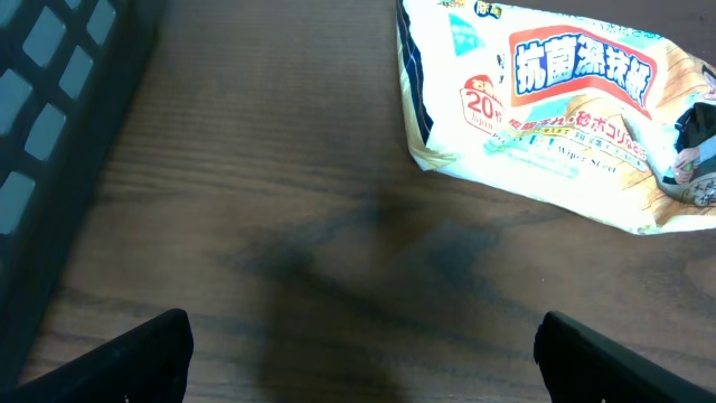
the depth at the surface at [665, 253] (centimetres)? 18.8 cm from the camera.
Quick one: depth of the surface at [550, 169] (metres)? That's 0.177 m.
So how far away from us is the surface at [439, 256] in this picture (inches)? It's roughly 7.4 in from the lens.
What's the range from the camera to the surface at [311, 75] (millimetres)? Around 236 mm.
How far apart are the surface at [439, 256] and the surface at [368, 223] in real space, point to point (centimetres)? Roughly 4.1 cm.
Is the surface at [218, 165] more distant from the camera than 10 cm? yes
